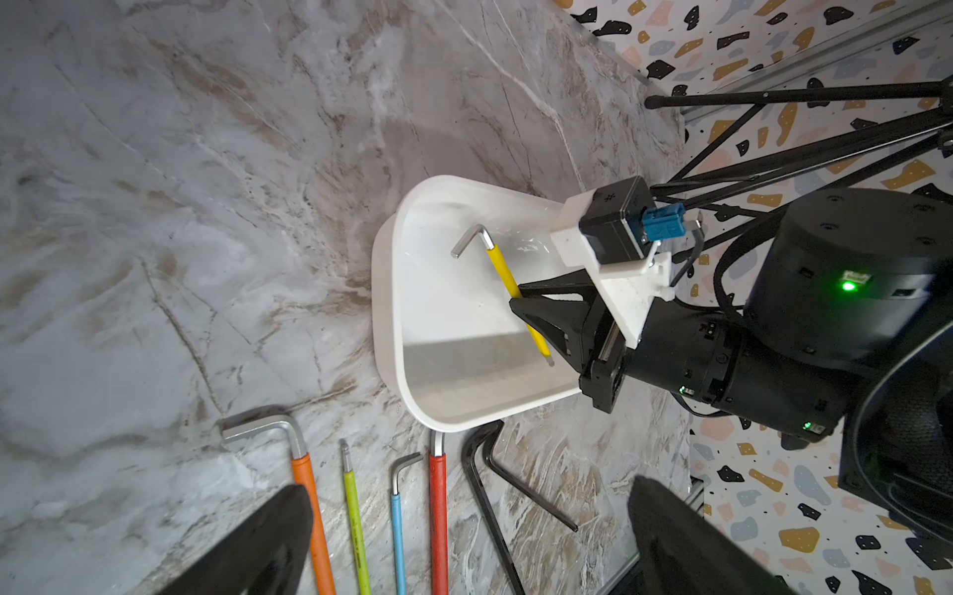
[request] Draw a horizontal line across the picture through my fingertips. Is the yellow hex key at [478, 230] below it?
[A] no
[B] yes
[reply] [A] no
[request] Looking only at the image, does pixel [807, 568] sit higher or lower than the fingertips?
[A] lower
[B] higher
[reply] [A] lower
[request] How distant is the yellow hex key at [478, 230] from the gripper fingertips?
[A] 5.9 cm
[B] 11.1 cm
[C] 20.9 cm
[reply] [C] 20.9 cm
